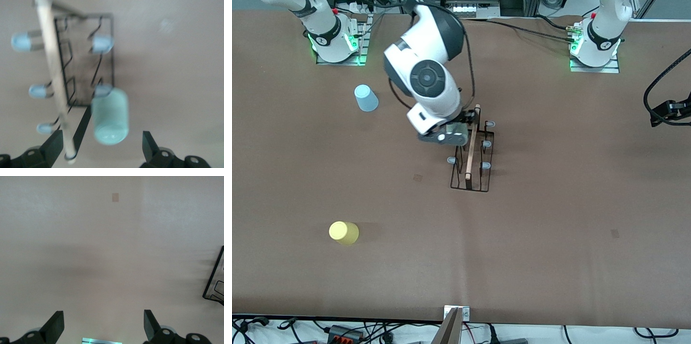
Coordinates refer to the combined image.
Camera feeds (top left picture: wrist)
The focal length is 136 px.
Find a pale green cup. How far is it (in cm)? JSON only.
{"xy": [109, 117], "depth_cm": 21.3}
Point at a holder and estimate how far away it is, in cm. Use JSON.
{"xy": [105, 49], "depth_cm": 18.3}
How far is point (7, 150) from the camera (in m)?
0.47
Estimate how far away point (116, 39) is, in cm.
31.4
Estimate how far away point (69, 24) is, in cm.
30.8
